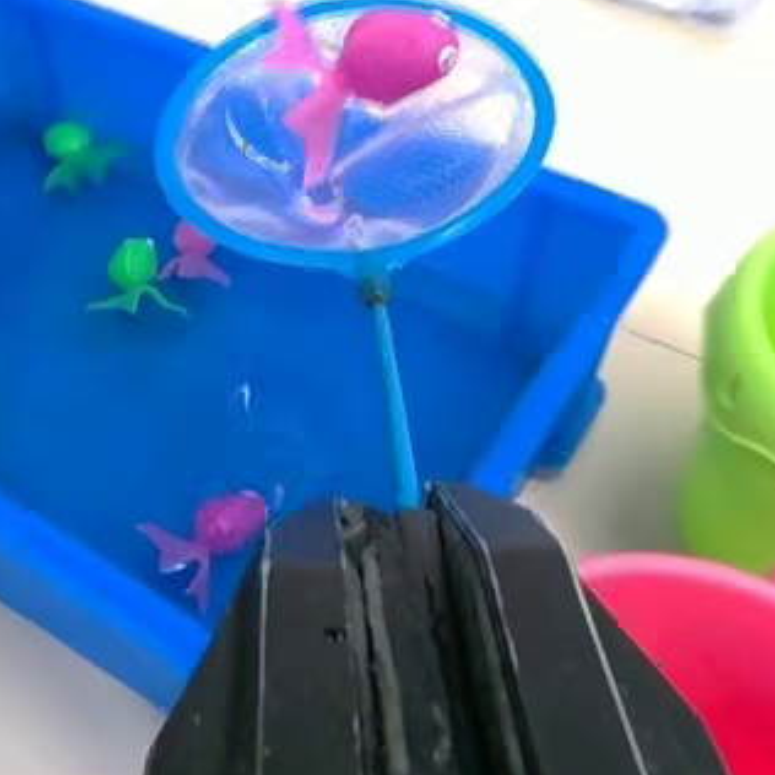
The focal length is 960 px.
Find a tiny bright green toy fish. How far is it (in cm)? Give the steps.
Position in the image: (79, 158)
Endpoints: (52, 158), (116, 158)
Size in pixels = 116 - 52 = 64 px
Physical size ≈ 2.7 cm
Depth = focal length × physical size / size in pixels = 960 × 2.7 / 64 = 40.5 cm
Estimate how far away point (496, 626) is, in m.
0.07
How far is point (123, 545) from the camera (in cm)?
28.8
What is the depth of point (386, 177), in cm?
19.3
